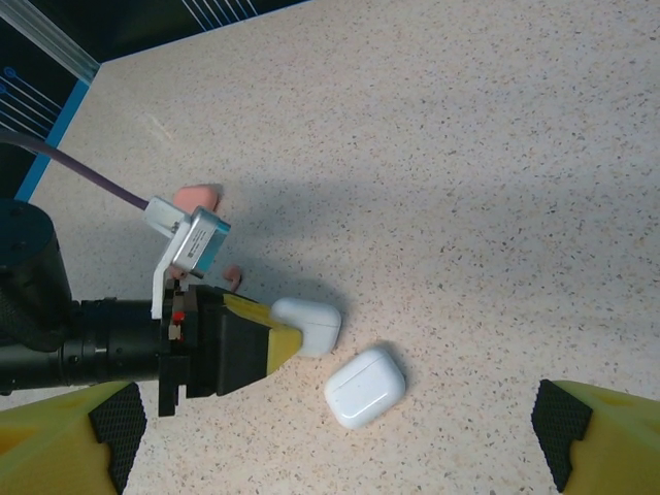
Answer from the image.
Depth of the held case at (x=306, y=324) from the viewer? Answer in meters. 0.32 meters.
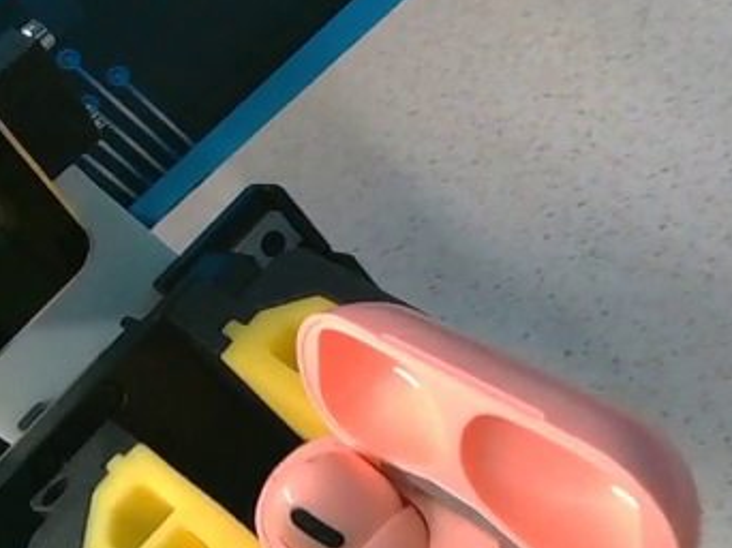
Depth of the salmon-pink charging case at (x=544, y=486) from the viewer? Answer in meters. 0.09 meters.
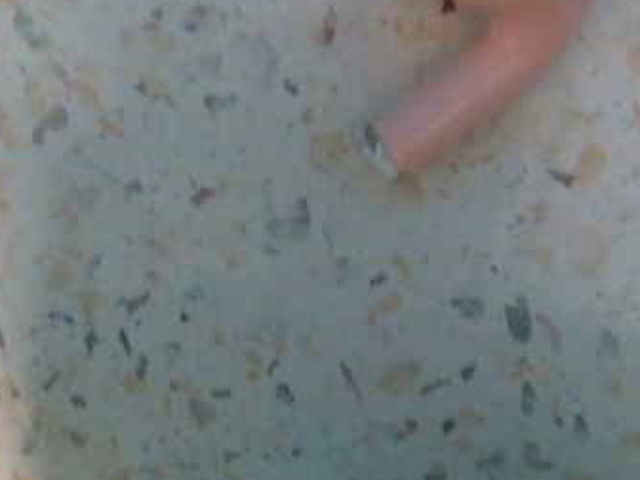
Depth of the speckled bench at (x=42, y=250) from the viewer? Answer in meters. 0.08 meters.
